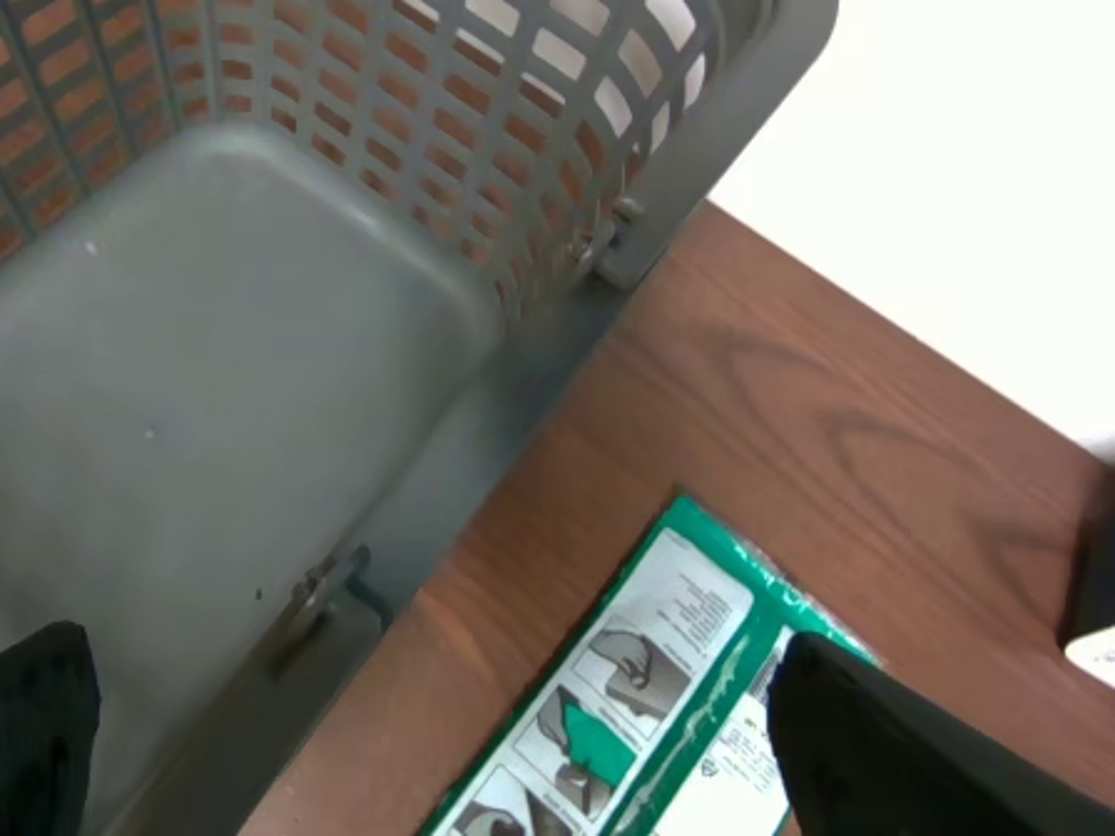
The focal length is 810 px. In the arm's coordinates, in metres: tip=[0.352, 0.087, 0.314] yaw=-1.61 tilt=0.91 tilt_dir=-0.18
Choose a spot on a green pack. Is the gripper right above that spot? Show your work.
Green pack: pixel (628, 752)
Spot straight below the gripper: (310, 746)
Offset right in the image ≈ 0.152 m
Offset up in the image ≈ -0.002 m
Image right, in the arm's axes = (cos(yaw), sin(yaw)) = (cos(-1.61), sin(-1.61)) = (-0.039, -0.999)
Image up, in the arm's axes = (-sin(yaw), cos(yaw)) = (0.999, -0.039)
Move = offset right × image right + offset up × image up = 0.152 × (-0.039, -0.999) + (-0.002) × (0.999, -0.039) = (-0.008, -0.152) m
Target = tip + move = (0.352, 0.087) + (-0.008, -0.152) = (0.344, -0.065) m
Distance to move = √((-0.008)² + (-0.152)²) = 0.152 m
Lined up (within 0.02 m)? 0.152 ≥ 0.02, so no
